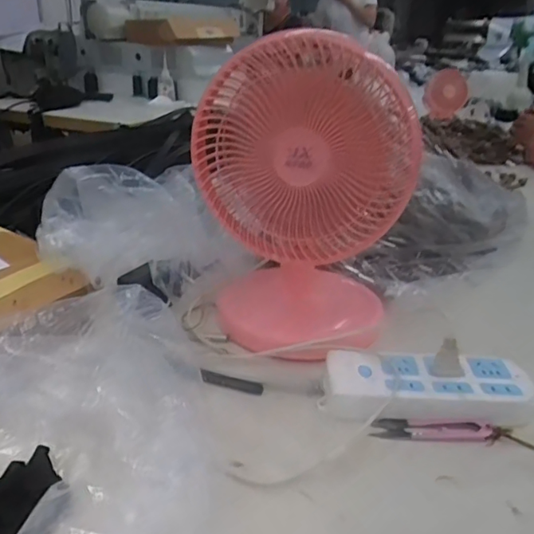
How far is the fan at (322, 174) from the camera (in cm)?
56.9
